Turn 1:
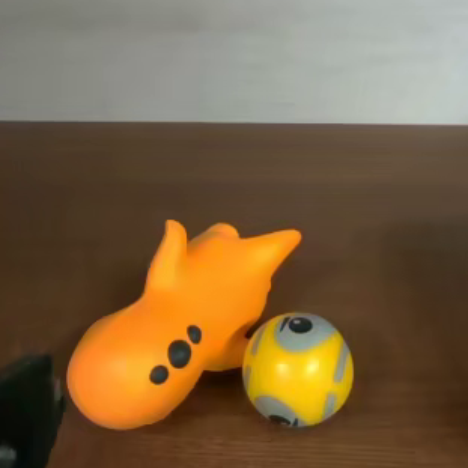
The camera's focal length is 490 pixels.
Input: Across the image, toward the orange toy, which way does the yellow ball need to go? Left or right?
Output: left
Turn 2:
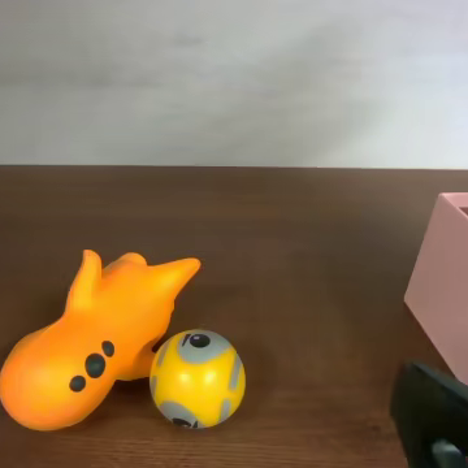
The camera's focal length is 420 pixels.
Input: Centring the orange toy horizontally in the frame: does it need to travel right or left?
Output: right
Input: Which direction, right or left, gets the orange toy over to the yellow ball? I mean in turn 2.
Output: right
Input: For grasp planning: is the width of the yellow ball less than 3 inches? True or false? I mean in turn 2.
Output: true
